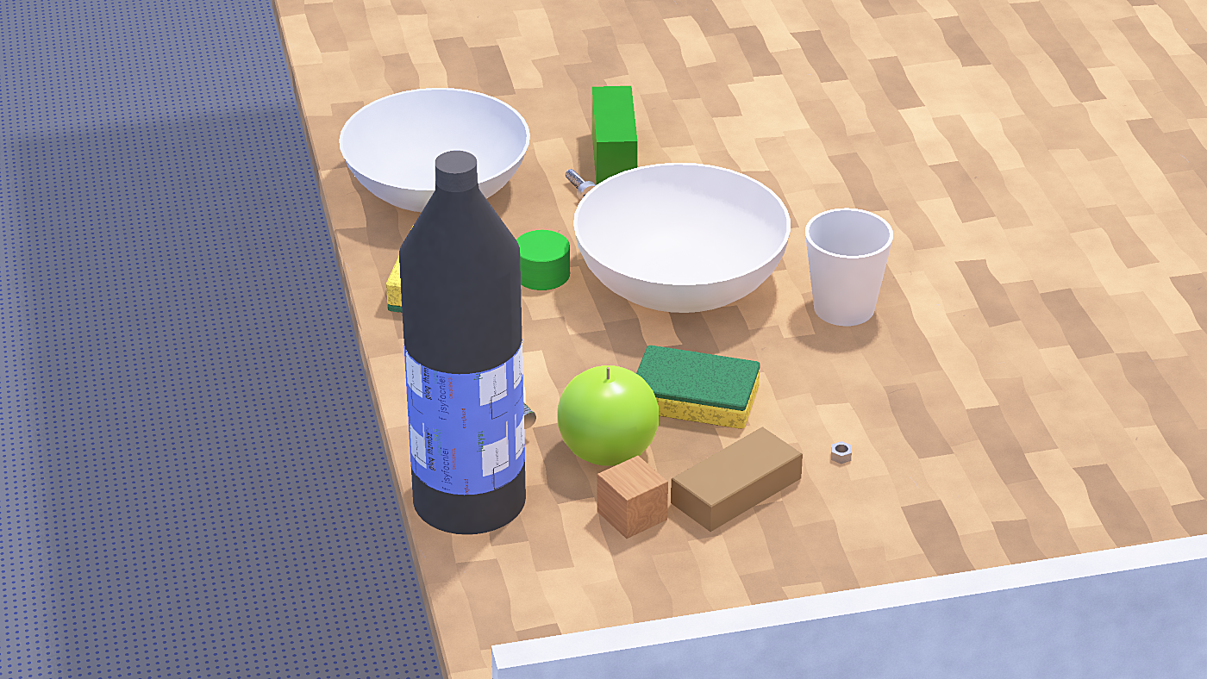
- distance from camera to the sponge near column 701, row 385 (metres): 2.14
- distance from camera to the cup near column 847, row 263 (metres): 2.20
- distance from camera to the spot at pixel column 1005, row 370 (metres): 2.20
